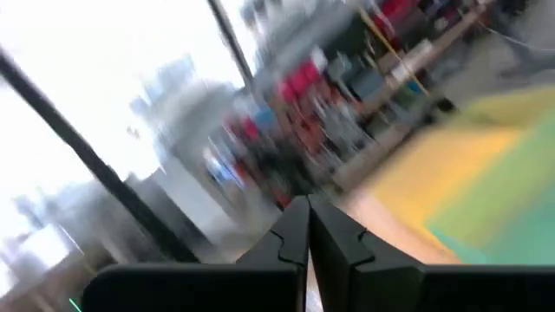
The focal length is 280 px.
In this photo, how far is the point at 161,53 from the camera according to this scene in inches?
131.70

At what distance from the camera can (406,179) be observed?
1.936 feet

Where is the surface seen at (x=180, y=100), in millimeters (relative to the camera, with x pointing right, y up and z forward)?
(-1310, 762, 3740)

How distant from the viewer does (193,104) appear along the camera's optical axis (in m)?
3.755

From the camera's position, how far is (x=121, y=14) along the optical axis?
110.50 inches

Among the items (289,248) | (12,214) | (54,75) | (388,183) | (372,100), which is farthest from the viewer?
(12,214)

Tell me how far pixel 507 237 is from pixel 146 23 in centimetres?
354.7

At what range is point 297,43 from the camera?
3616 millimetres

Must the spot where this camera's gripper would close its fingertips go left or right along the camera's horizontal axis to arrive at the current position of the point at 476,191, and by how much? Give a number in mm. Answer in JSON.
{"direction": "right", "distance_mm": 220}

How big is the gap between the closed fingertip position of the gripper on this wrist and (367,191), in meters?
0.632

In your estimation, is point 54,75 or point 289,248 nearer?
point 289,248

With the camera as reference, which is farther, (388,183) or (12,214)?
(12,214)

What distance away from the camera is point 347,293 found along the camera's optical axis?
61 mm

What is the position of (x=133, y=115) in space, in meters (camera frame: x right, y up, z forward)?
(-1.929, 0.560, 3.693)

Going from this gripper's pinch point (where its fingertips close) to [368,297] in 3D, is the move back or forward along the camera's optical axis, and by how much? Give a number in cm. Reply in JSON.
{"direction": "back", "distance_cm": 5.9}

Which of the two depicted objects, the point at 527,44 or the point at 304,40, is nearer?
the point at 527,44

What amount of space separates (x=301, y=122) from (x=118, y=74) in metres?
2.305

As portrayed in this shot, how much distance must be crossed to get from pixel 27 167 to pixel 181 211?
1.787 meters

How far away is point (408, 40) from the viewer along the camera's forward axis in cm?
273.7

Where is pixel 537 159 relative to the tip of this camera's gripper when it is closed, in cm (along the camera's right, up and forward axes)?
(29.0, 1.6, 21.4)

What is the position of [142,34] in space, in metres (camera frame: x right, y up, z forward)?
(-1.501, 1.365, 3.067)

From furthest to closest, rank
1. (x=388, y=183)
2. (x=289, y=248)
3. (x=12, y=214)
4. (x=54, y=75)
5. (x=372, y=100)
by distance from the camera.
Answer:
(x=12, y=214), (x=54, y=75), (x=372, y=100), (x=388, y=183), (x=289, y=248)

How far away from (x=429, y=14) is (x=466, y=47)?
147.2cm

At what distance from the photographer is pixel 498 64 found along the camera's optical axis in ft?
10.310

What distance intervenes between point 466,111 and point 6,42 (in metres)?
3.315

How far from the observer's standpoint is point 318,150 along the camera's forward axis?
240.6 centimetres

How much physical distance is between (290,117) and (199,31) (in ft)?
6.505
